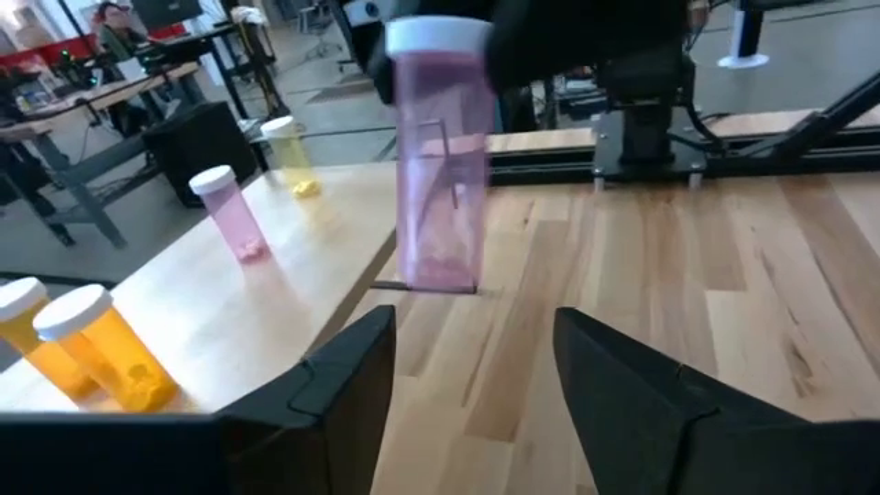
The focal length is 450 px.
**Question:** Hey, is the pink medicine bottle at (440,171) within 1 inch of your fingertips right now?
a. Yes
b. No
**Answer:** b. No

